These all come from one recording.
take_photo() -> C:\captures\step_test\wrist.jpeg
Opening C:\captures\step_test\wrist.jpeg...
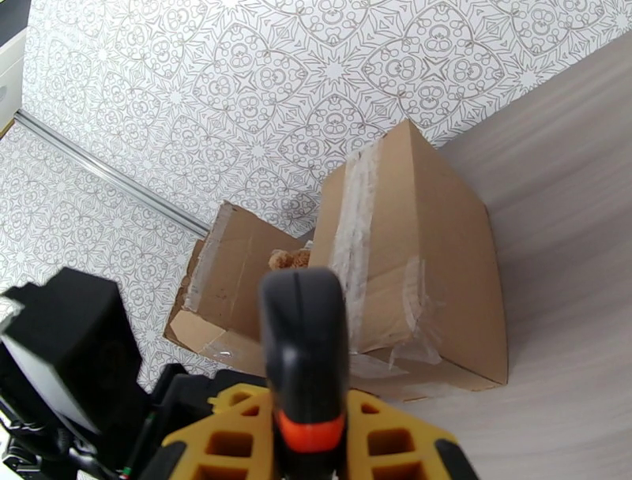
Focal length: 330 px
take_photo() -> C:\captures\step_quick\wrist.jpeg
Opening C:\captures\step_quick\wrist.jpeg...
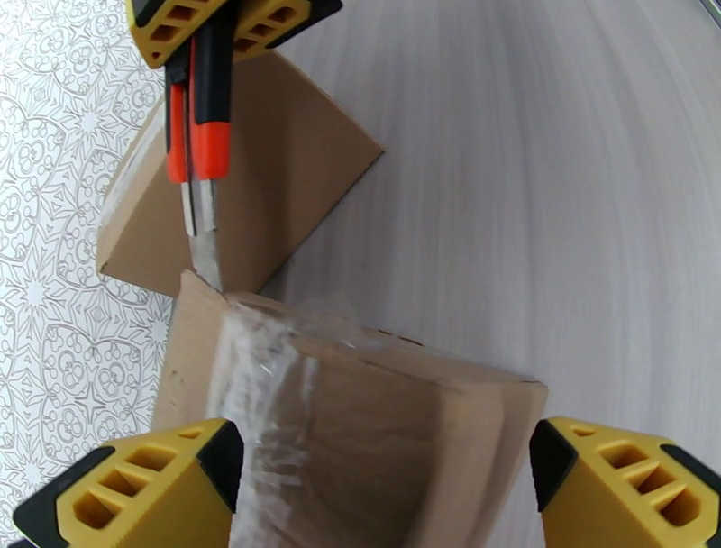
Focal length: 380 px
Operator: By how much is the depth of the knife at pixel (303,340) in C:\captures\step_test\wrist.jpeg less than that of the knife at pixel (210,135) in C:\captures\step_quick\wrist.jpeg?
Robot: 62 millimetres.
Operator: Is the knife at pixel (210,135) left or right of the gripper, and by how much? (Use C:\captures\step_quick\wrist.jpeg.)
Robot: Left 59 millimetres.
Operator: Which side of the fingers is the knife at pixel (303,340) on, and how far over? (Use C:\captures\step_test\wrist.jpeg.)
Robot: Left 4 millimetres.
